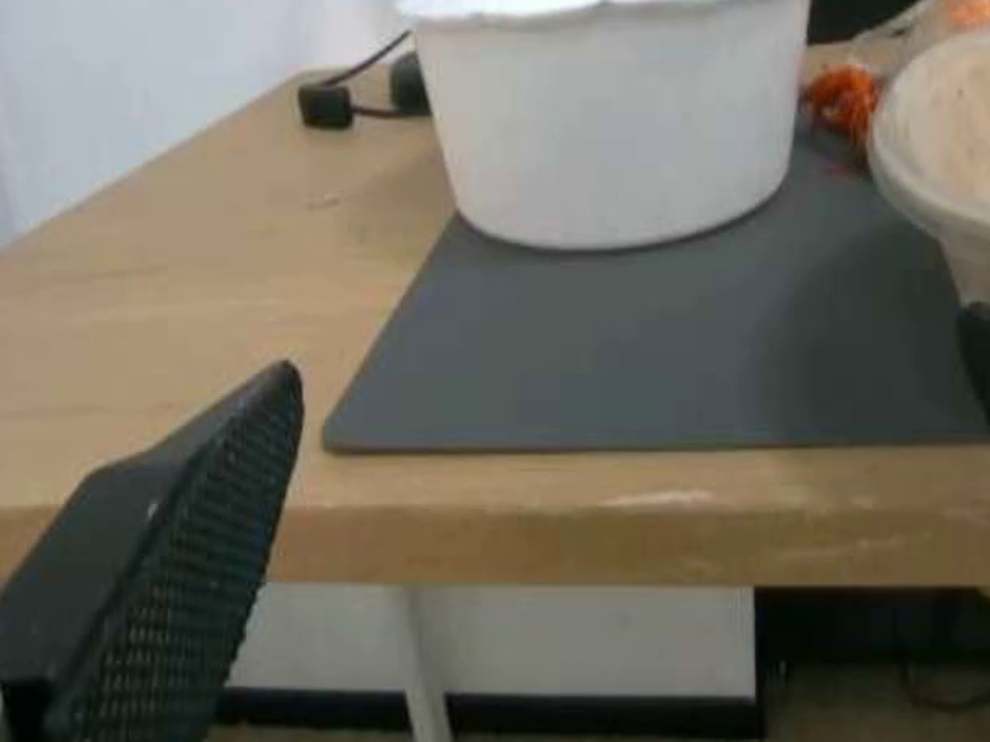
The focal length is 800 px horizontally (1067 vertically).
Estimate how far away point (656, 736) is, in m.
1.129
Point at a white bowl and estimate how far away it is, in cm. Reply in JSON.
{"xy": [610, 83], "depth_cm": 34.7}
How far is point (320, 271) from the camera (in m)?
0.427
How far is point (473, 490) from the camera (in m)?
0.261
